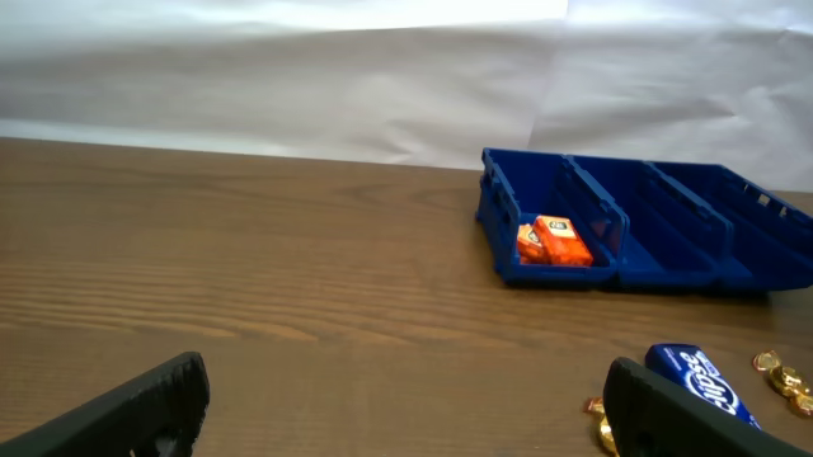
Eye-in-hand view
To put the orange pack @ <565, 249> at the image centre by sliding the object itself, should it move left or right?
left
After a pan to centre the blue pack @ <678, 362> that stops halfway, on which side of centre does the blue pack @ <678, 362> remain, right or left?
right
